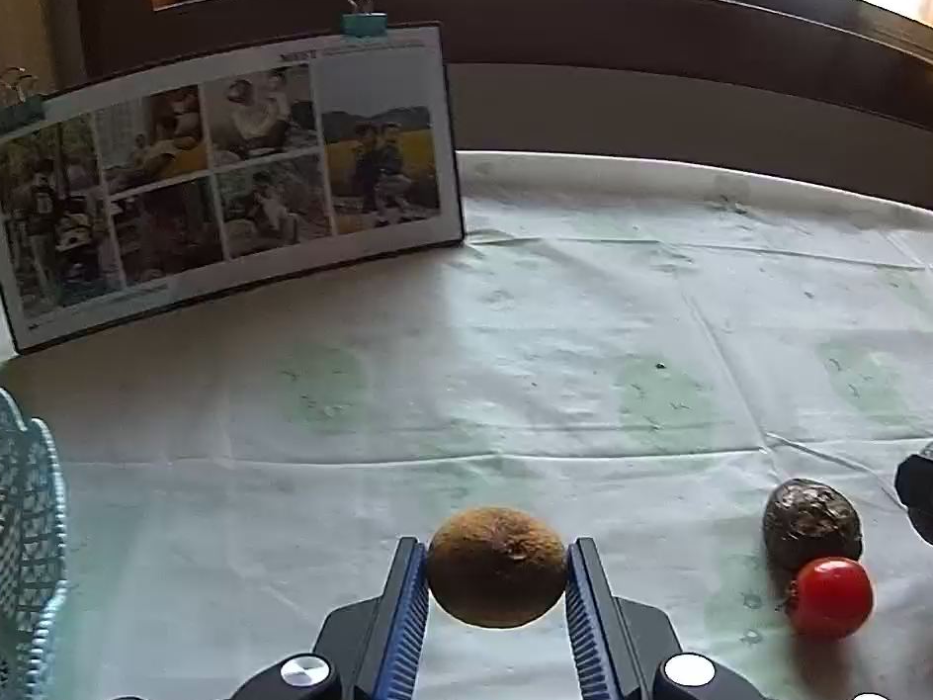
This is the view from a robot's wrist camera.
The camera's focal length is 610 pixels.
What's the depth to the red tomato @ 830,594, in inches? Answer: I'd say 6 in.
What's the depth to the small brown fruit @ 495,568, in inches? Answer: I'd say 4 in.
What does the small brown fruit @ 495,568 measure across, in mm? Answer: The small brown fruit @ 495,568: about 26 mm.
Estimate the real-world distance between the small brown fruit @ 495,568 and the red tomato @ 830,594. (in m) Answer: I get 0.12 m.
